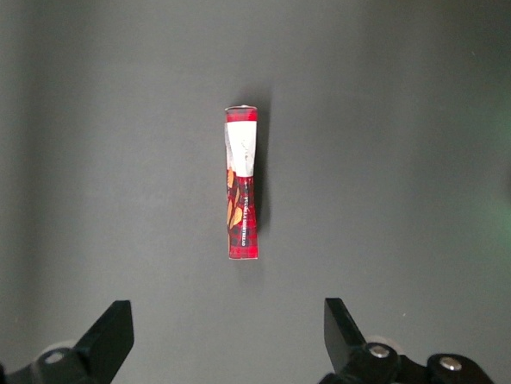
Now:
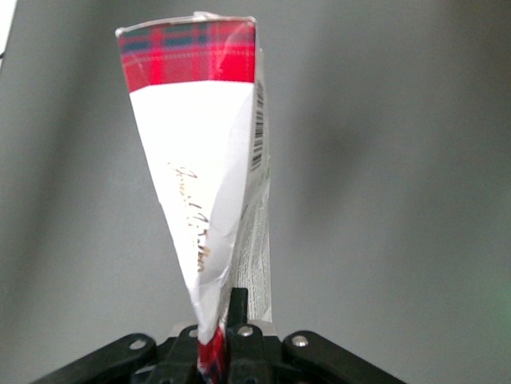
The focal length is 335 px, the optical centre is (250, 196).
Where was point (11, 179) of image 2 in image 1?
out of view
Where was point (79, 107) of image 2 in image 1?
[40, 130]
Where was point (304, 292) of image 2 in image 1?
[298, 256]
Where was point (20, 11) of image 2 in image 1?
out of view
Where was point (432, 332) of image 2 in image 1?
[430, 265]
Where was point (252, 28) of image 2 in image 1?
moved
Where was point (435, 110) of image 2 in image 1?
[379, 49]
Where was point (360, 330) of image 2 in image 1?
[361, 279]
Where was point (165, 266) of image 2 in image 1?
[160, 261]
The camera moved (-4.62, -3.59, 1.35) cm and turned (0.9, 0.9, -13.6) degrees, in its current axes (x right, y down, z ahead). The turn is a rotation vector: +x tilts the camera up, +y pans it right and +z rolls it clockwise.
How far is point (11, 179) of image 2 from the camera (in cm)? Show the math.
Same point in image 1: out of view, so can't triangulate
Depth ≈ 52.9 cm
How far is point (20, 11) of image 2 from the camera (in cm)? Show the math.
Same point in image 1: out of view, so can't triangulate
Depth ≈ 48.6 cm
